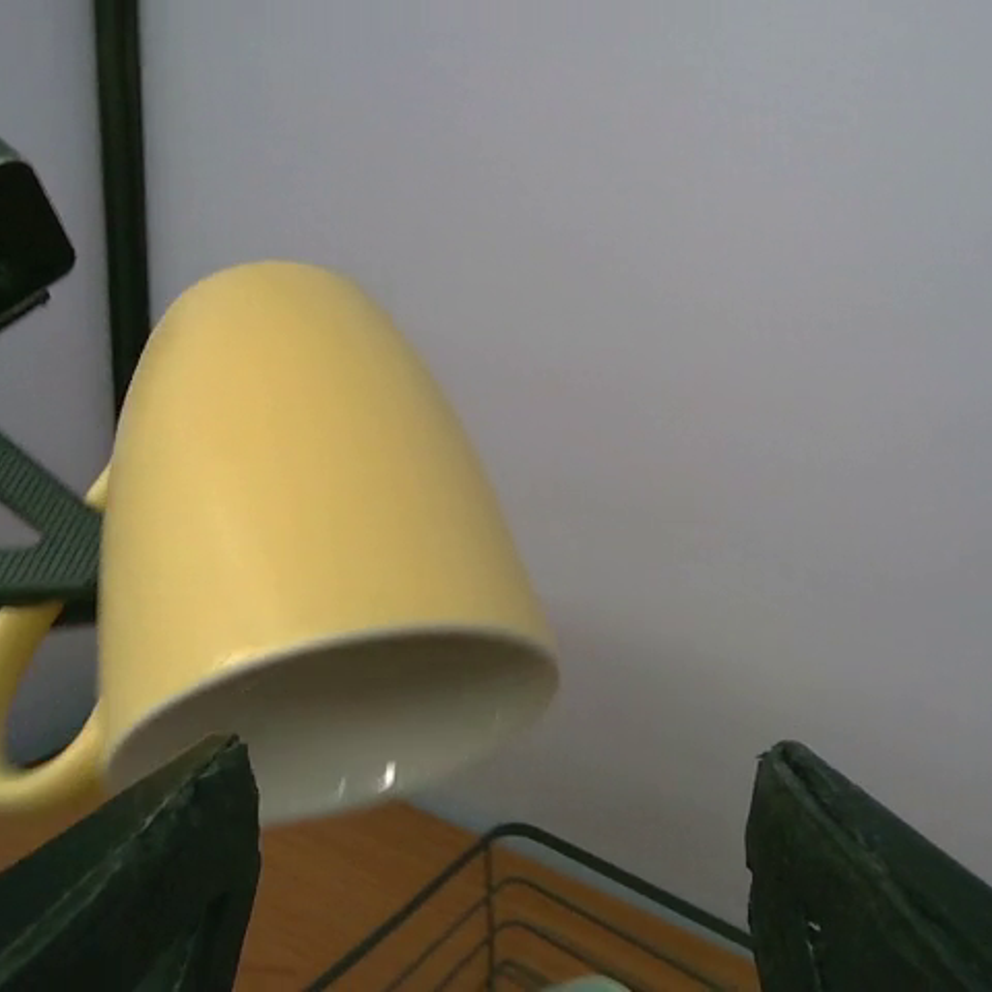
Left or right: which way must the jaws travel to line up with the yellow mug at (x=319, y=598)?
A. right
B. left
B

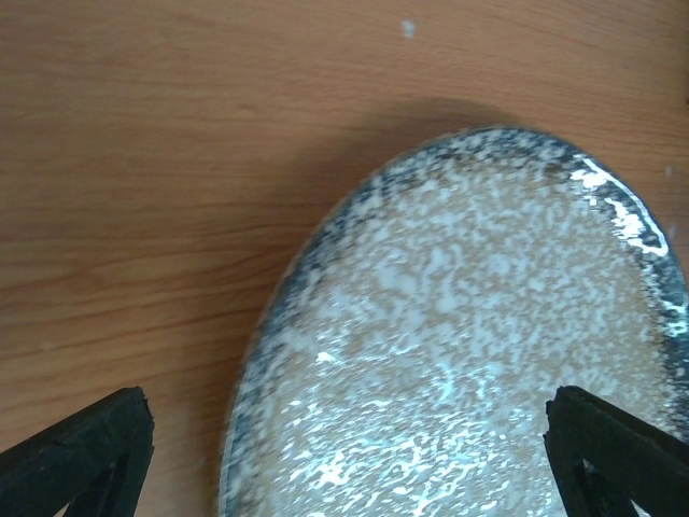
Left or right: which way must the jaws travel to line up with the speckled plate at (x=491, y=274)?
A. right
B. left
A

